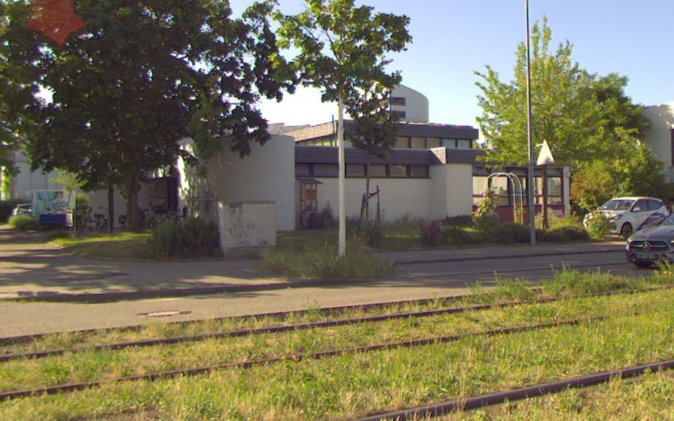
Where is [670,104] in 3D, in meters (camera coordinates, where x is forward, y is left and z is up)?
(46.54, -21.64, 6.62)

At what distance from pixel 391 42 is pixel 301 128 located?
109ft

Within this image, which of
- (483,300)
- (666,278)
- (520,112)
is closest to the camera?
(483,300)

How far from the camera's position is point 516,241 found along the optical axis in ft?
73.8

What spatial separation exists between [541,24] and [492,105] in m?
3.35

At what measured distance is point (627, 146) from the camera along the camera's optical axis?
1632 inches

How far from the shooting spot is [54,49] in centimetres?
2171

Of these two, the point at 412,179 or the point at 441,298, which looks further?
the point at 412,179

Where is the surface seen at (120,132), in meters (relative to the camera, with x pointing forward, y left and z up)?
(25.80, 7.64, 2.67)

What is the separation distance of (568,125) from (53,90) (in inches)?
685

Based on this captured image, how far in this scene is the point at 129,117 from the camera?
871 inches

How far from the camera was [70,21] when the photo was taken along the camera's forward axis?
21427 millimetres

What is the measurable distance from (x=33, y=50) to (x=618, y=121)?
33356 mm

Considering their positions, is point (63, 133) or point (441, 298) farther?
point (63, 133)

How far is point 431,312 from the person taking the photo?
29.4ft

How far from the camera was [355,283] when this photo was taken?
44.8 feet

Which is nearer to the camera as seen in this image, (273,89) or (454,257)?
(454,257)

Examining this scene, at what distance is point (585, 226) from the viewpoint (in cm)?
2592

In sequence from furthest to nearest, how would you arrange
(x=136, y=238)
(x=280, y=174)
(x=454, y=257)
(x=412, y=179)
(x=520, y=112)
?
(x=412, y=179)
(x=280, y=174)
(x=520, y=112)
(x=136, y=238)
(x=454, y=257)

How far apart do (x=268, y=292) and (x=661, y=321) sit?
274 inches

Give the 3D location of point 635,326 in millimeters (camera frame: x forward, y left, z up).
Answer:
(7496, -3074, -1144)

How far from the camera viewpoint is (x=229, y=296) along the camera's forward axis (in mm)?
12360

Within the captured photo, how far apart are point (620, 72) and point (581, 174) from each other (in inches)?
362
